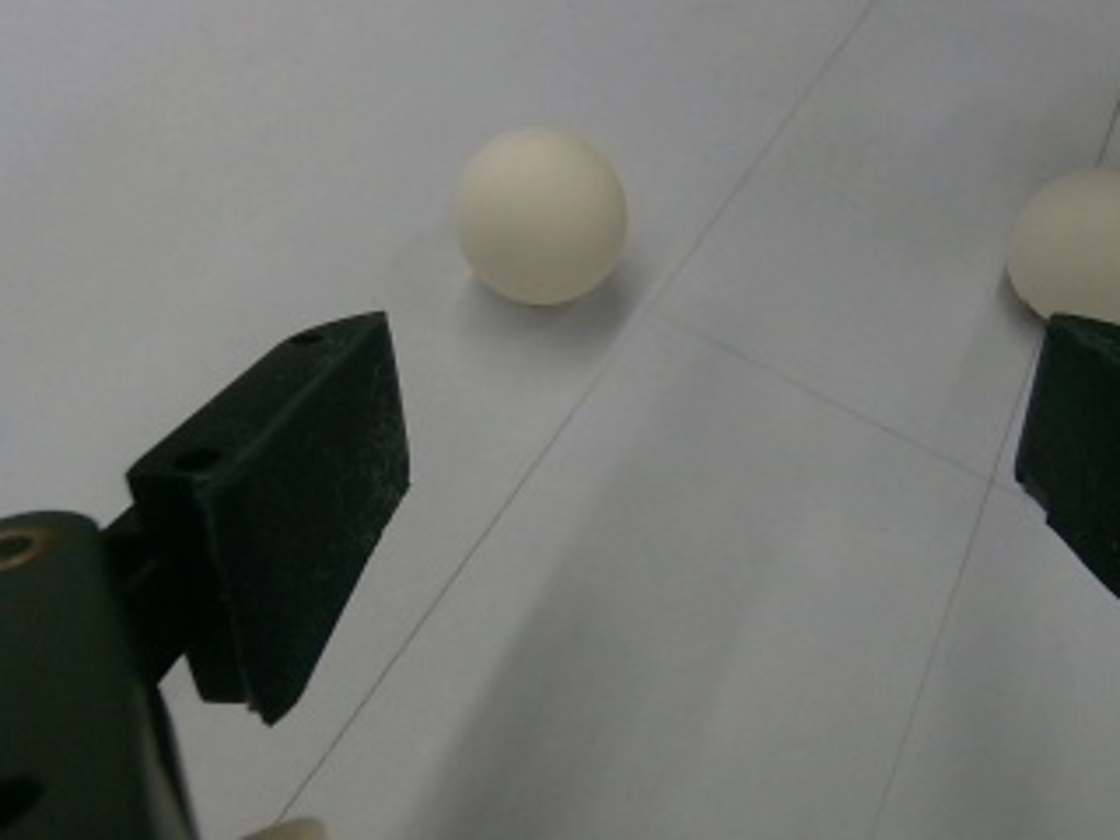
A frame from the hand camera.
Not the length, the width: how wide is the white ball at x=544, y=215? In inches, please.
Approx. 1.4 in
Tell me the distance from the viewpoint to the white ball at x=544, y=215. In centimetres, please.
Approx. 16.1 cm
